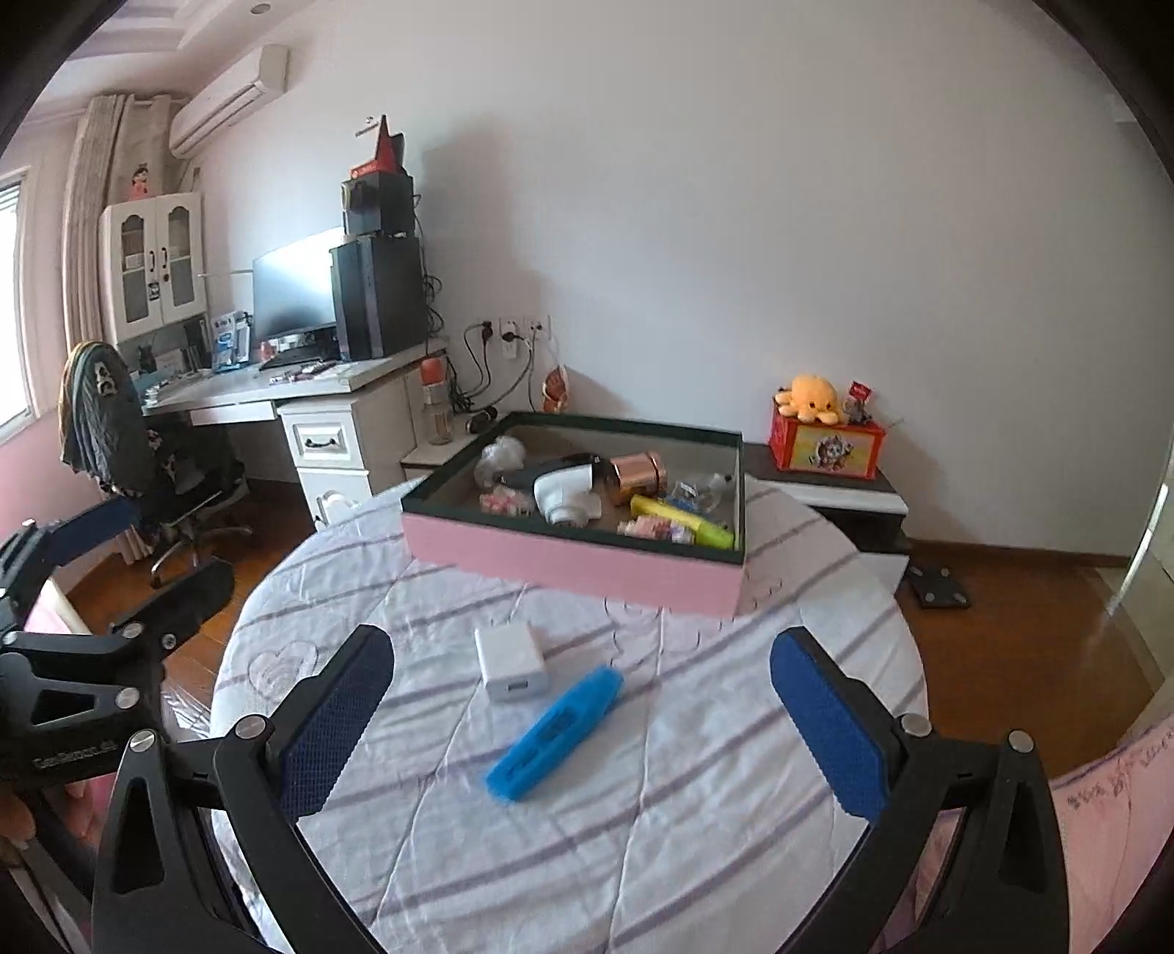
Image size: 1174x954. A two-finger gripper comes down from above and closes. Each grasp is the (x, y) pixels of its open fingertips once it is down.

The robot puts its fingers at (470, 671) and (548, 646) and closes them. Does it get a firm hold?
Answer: Yes

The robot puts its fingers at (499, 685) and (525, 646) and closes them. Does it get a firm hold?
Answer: No

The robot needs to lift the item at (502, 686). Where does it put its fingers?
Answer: [[465, 671], [556, 653]]

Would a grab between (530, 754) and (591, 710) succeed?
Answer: No

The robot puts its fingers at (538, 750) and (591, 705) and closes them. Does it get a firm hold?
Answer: No

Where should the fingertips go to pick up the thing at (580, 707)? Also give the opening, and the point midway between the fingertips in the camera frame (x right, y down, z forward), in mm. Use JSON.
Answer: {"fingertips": [[531, 713], [594, 752]], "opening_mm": 45, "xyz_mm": [-10, 128, 231]}

